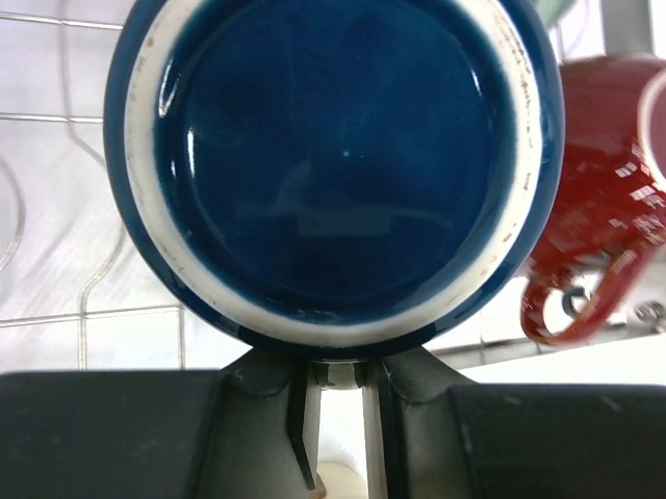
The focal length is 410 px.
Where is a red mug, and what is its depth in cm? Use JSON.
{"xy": [609, 187], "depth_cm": 15.6}
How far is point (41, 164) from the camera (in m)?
0.20
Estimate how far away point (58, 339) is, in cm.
20.4
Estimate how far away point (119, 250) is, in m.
0.21
